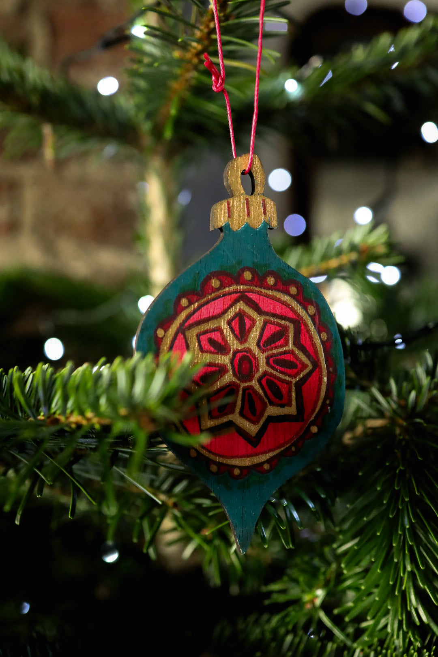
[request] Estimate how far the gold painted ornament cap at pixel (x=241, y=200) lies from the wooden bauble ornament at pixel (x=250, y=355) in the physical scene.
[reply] 4.1 cm
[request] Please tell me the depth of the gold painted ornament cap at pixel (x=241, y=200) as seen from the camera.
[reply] 19.1 cm
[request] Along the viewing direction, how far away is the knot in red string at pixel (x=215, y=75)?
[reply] 19.1 cm
